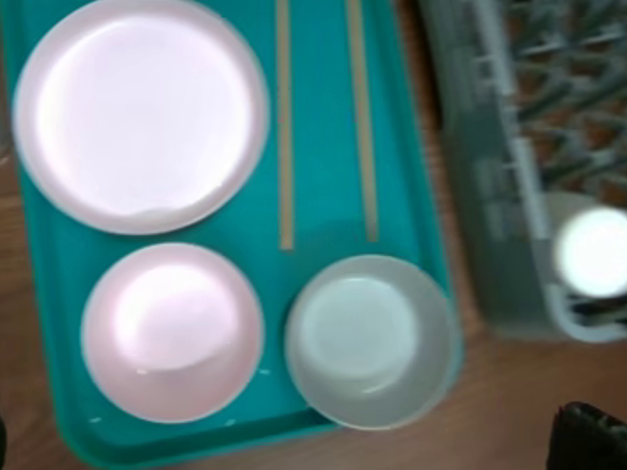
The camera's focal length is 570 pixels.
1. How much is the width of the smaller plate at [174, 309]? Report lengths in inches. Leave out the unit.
4.9
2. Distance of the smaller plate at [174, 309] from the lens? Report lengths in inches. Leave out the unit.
16.5
